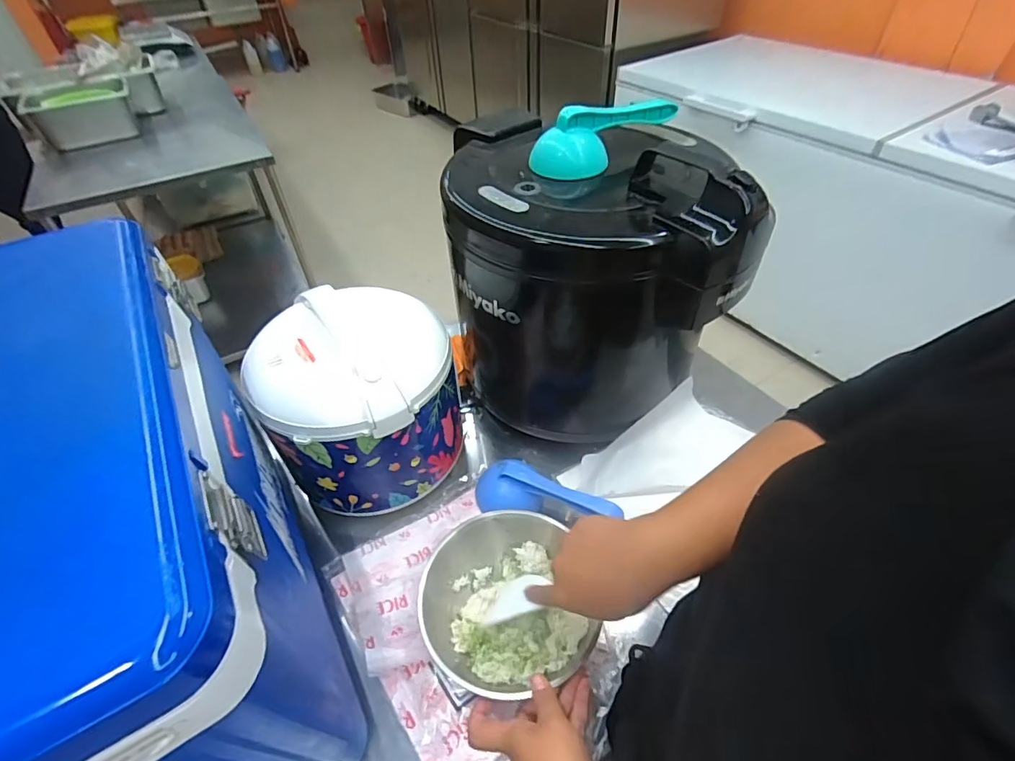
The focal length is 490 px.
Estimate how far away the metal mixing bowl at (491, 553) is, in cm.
54.6
